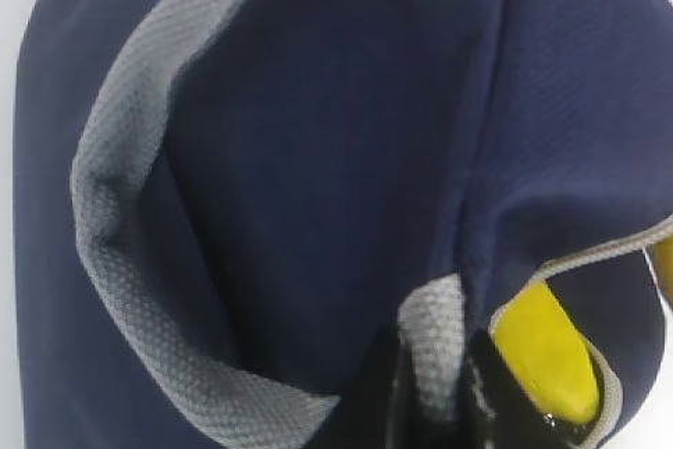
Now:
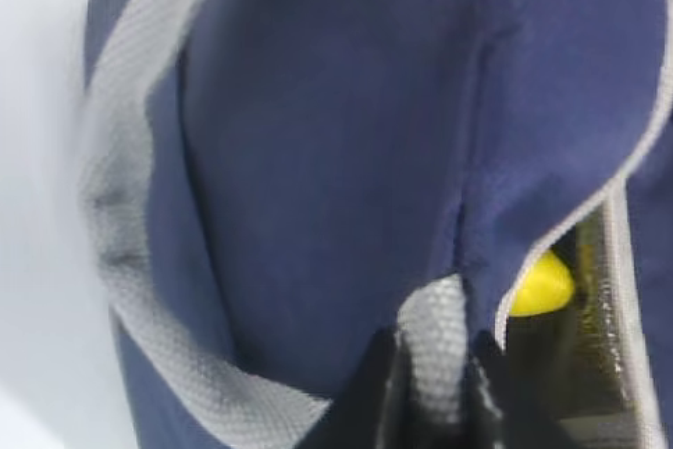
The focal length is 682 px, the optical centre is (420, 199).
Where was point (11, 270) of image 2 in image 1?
hidden
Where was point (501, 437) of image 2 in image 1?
on the gripper
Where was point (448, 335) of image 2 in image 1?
moved
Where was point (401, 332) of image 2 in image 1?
moved
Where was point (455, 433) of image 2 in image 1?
on the gripper
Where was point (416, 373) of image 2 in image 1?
moved
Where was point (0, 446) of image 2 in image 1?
hidden
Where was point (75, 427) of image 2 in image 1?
hidden
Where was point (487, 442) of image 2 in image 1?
on the gripper
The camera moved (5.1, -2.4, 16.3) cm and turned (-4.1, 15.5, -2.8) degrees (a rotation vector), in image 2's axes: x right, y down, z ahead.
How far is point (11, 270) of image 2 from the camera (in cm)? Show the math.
Match in image 1: hidden, so can't triangulate
Depth ≈ 25.7 cm
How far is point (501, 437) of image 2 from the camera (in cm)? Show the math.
Match in image 1: it moves with the camera, so can't triangulate
Depth ≈ 8.2 cm
